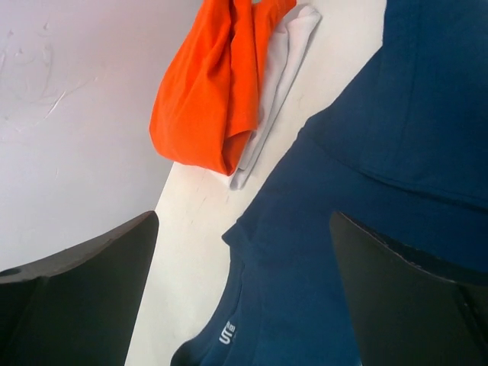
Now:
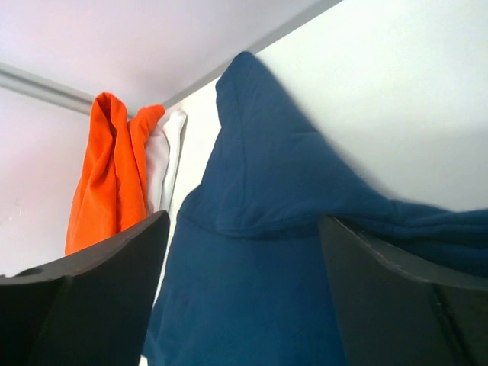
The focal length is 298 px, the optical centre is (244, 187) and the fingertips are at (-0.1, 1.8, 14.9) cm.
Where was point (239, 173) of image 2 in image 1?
[398, 113]
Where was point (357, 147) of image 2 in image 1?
out of view
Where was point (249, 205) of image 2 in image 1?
[409, 157]
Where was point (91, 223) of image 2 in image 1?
[199, 113]
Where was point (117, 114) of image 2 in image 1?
out of view
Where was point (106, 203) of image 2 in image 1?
[219, 98]
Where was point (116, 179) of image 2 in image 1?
[230, 72]
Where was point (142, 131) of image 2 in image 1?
[269, 24]
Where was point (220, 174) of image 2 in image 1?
[366, 106]
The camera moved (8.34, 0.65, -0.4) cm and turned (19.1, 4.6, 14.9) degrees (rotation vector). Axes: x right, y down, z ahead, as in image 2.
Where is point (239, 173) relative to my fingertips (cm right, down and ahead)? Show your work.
Match in image 1: (398, 113)
Lens distortion: small
Without the rotation = (398, 113) rotated by (-19.1, -4.6, -14.9) degrees = (353, 182)
Disparity in x = 353 - 239 = 114 px
Pixels from centre = 353 - 244 = 109 px
Depth = (focal length · move right - pixels from centre · move ahead) / disparity = (298 · 8.34 - 109 · (-0.4)) / 114 = (2485.32 - (-43.6)) / 114 = 2528.92 / 114 = 22.2 cm
Right of the camera = (x - centre x) · depth / focal length = (239 - 244) · 22.2 / 298 = -0.4 cm
Down from the camera = (y - centre y) · depth / focal length = (173 - 187) · 22.2 / 298 = -1.0 cm
Offset = (right, down, depth) - fingertips = (-0.4, -1.0, 22.2) - (-0.1, 1.8, 14.9) = (-0.3, -2.8, 7.3) cm
Would closing now pinch that exact spot? no
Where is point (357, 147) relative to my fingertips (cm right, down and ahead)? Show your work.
Match in image 1: out of view, so can't triangulate
Estimated depth ≈ 16.5 cm
Right of the camera = (x - centre x) · depth / focal length = (357 - 244) · 16.5 / 298 = 6.3 cm
Down from the camera = (y - centre y) · depth / focal length = (147 - 187) · 16.5 / 298 = -2.2 cm
Offset = (right, down, depth) - fingertips = (6.3, -2.2, 16.5) - (-0.1, 1.8, 14.9) = (6.4, -4.0, 1.6) cm
Would closing now pinch that exact spot? no
